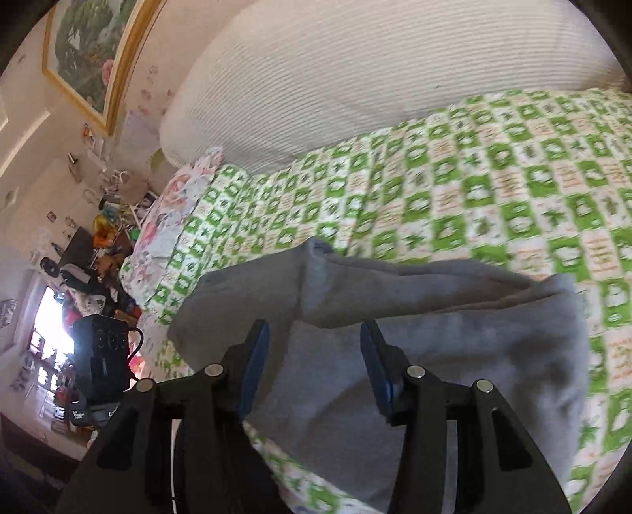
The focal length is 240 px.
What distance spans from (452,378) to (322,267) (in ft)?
0.617

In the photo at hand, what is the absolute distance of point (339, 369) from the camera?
18.8cm

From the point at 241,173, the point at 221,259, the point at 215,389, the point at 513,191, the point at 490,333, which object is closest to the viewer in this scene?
the point at 215,389

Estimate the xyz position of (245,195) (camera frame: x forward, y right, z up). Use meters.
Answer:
(0.588, -0.177, 0.167)

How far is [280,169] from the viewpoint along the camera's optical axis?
562 mm

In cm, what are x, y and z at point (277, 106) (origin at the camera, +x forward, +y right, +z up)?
(47.7, -8.6, 35.9)

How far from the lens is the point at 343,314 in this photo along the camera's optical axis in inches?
9.10

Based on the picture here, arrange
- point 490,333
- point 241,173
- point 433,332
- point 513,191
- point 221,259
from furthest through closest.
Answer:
point 241,173 > point 221,259 > point 513,191 > point 433,332 > point 490,333

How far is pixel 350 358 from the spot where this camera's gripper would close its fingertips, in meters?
0.078

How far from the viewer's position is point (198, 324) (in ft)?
1.245

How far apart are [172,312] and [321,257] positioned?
0.424 m

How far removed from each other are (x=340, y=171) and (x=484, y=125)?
25.6cm

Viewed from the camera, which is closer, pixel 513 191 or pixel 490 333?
pixel 490 333

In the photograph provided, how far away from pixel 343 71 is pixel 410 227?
1.173 ft

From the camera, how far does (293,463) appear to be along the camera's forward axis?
17.8 centimetres

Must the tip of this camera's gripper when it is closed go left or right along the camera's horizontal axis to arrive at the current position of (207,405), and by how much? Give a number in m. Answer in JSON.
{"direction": "left", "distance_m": 0.033}

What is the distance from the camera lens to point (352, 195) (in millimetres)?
370

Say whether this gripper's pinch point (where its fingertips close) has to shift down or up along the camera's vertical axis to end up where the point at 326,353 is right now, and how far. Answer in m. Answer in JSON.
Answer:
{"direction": "down", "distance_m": 0.043}

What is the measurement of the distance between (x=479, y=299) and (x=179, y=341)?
463 millimetres

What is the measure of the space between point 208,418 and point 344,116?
1.808 ft

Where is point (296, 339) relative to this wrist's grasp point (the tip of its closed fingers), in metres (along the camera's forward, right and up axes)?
(0.097, -0.019, -0.039)

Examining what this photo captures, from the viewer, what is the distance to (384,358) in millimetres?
84

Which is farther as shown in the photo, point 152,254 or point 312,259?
point 152,254

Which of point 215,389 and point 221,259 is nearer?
point 215,389

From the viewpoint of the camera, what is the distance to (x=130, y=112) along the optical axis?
82.7 cm

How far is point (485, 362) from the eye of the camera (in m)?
0.120

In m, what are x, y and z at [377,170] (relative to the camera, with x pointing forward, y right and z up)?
(0.354, 0.099, 0.143)
